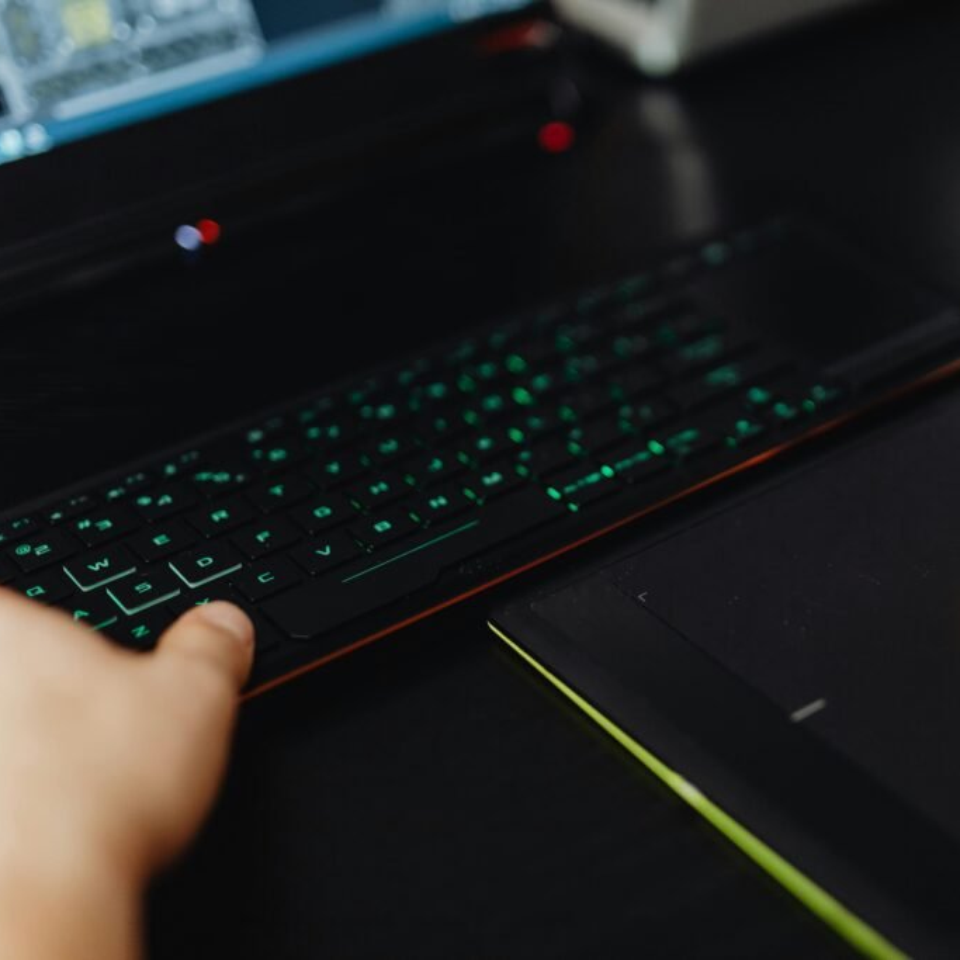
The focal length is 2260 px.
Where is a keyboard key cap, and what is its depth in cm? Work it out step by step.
Pixel: (406, 567)
Endpoints: (273, 621), (555, 503)
Apparent span = √((555 − 273)² + (621 − 503)²) = 306 px
Physical span ≈ 8.0 cm
Depth = focal length × physical span ÷ apparent span = 2260 × 8.0 ÷ 306 = 59.1 cm
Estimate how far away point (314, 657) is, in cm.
57.3
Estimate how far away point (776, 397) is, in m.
0.654
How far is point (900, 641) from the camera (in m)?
0.573
